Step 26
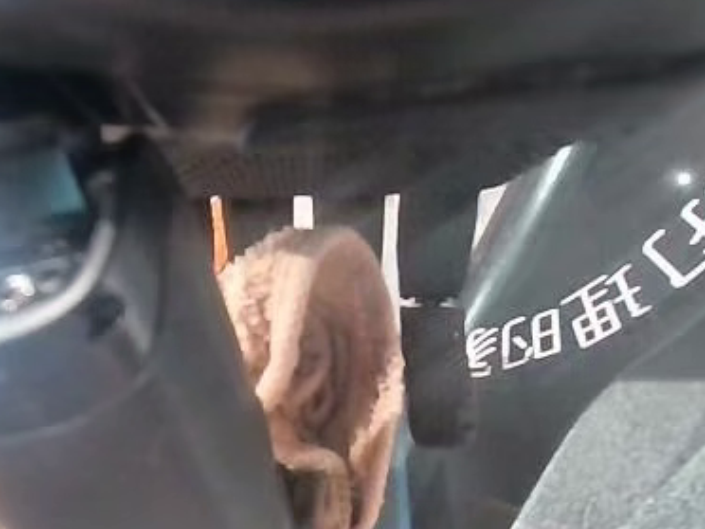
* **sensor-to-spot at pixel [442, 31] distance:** 2 in
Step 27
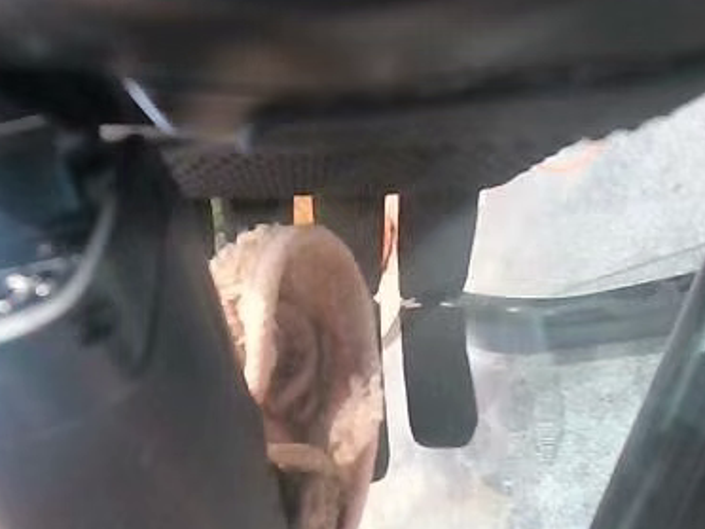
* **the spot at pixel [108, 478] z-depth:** 2 in
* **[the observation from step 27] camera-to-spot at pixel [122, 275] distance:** 2 in
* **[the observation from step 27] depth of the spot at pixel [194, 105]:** 2 in
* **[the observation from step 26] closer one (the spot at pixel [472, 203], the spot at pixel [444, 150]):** the spot at pixel [444, 150]
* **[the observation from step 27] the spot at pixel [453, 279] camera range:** 5 in
